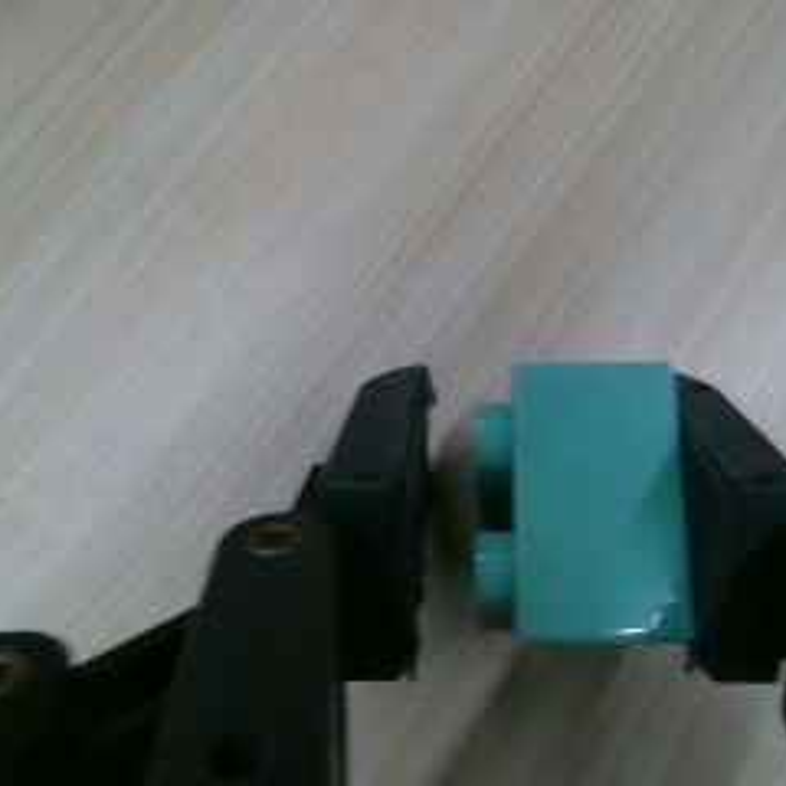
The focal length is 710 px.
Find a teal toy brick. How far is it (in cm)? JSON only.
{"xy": [584, 568], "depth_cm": 7.7}
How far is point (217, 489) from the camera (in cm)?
11.3
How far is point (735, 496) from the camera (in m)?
0.070
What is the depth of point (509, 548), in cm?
7.9
